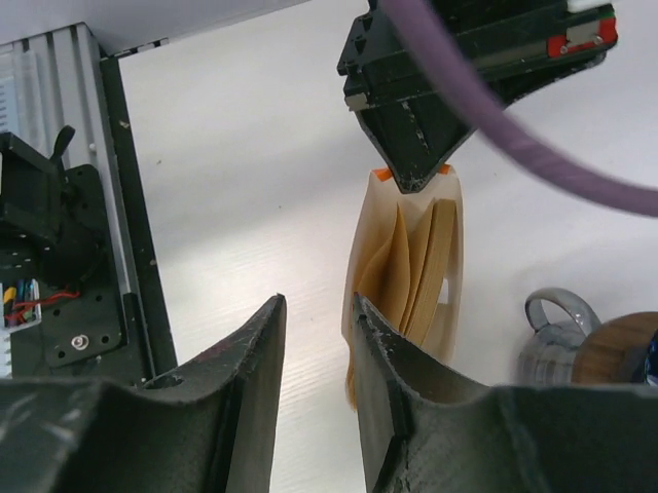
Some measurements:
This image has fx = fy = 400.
Q: Depth estimate for pixel (134, 77), please. [metres]
A: 0.467 metres
Q: Does the gap between the lens and pixel (225, 350) exceed 0.04 metres? Yes or no?
A: Yes
Q: depth check: pixel (270, 185) beyond pixel (394, 399)? Yes or no?
A: Yes
Q: So how far away from us is pixel (341, 216) in this picture (metres)?
A: 0.392 metres
Q: At what distance from the camera does pixel (77, 329) appear (metres)?
A: 0.359 metres
Q: Checking: how far is pixel (565, 230) from my camera right now (metres)?
A: 0.373 metres
